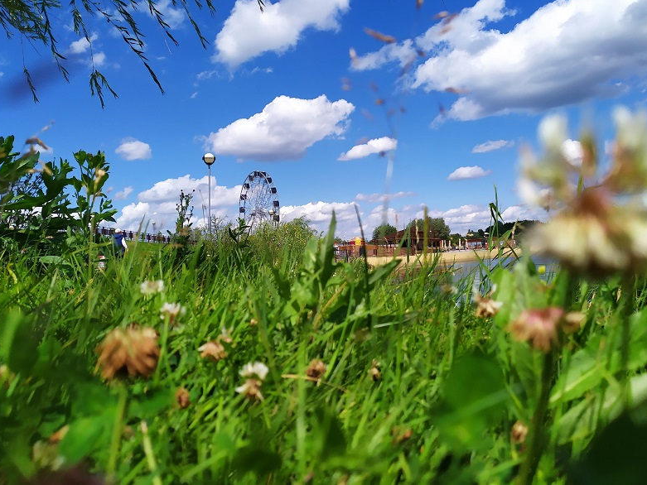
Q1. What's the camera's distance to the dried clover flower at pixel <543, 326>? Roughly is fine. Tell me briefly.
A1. About 8 inches.

